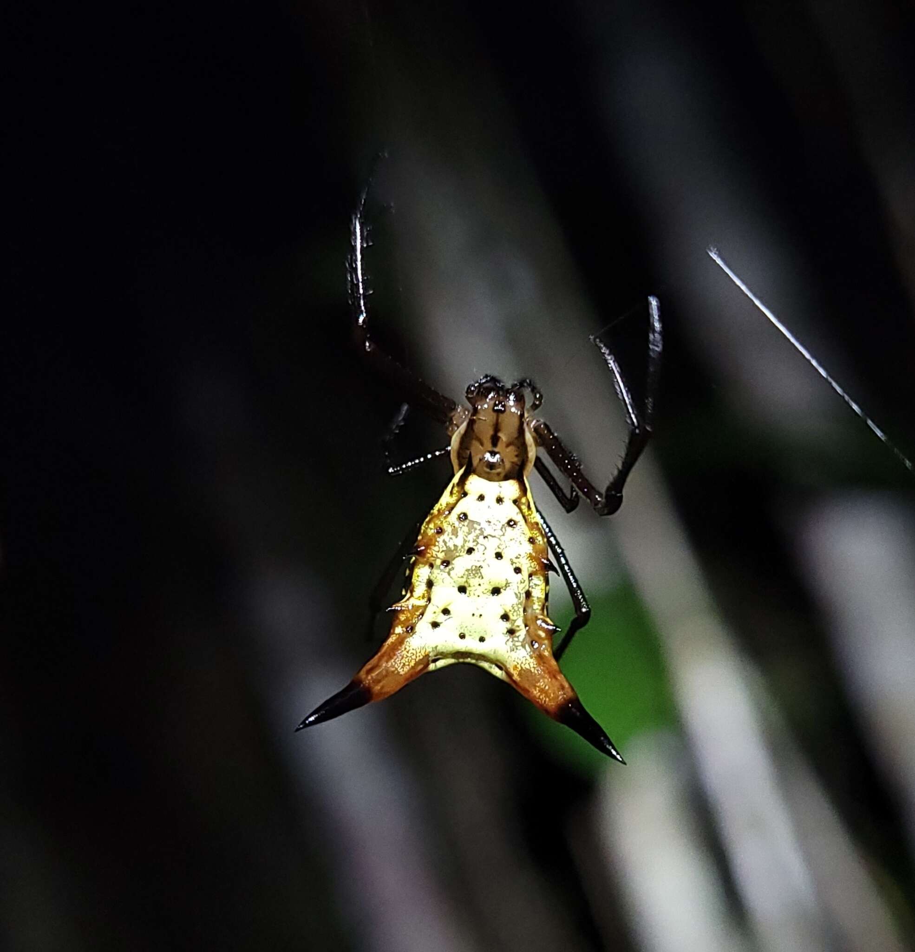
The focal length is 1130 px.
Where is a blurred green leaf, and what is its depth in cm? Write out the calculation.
Position in the image: (612, 681)
Edge pixels: (586, 774), (637, 595)
Size in pixels = √((637 - 586)² + (774 - 595)²) = 186 px
Real size ≈ 1.0 cm
Distance from the camera = focal length · real size / size in pixels = 1130 · 1.0 / 186 = 6.1 cm
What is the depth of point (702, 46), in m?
0.071
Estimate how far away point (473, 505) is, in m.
0.057
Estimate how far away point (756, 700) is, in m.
0.075
